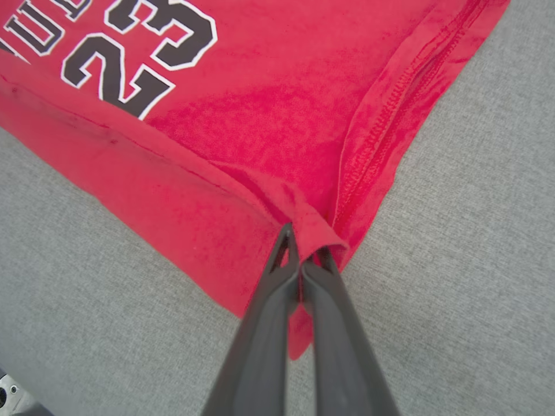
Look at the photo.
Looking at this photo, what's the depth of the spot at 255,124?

166 millimeters.

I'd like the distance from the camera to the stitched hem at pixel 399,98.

151 millimeters.

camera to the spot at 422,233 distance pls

150 millimeters.

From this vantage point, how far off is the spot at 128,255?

169 millimeters.

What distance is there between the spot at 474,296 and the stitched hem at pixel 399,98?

111 millimeters.

